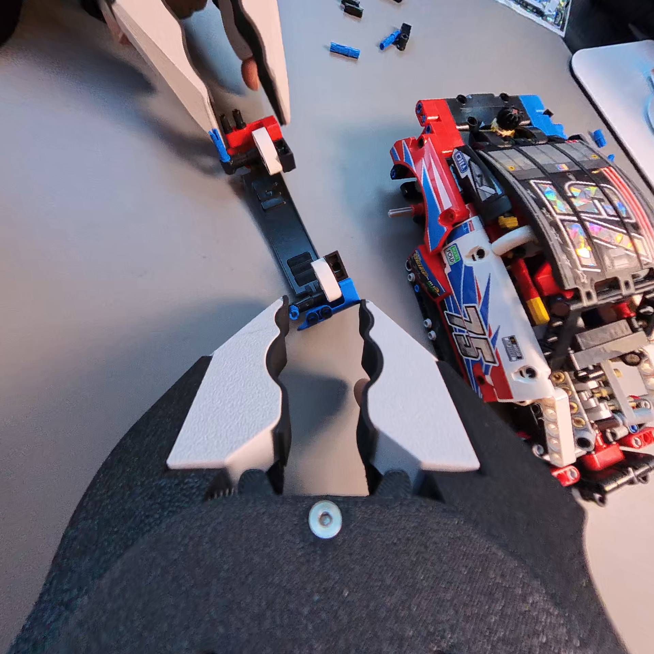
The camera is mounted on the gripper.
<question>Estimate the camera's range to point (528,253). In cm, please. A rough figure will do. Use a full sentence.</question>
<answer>The distance from the camera to point (528,253) is 15cm.</answer>
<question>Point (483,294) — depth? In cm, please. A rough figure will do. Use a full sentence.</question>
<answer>The z-distance from the camera to point (483,294) is 14cm.</answer>
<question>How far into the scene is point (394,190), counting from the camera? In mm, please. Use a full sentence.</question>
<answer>Measured from the camera, point (394,190) is 200mm away.</answer>
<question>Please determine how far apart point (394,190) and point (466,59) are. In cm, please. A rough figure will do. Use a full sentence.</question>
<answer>Measured in 3D, the distance from point (394,190) to point (466,59) is 17cm.</answer>
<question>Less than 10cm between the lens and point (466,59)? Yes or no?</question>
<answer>no</answer>
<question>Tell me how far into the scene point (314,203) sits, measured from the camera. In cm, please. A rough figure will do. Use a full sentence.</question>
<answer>Relative to the camera, point (314,203) sits at a depth of 19cm.</answer>
